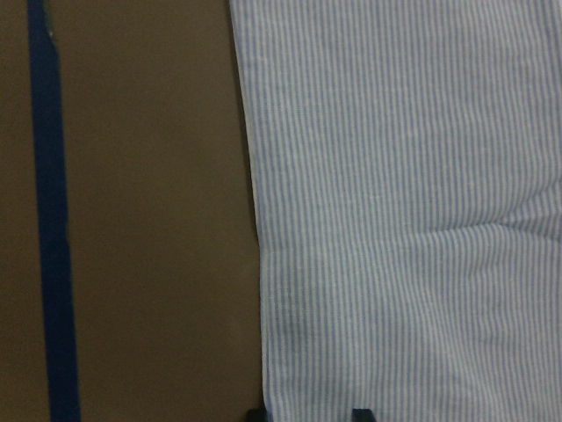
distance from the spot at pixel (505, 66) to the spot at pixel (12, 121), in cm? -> 18.8 centimeters
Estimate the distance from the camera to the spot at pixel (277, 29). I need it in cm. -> 15.5 centimeters
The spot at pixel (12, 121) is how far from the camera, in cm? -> 14.2 centimeters
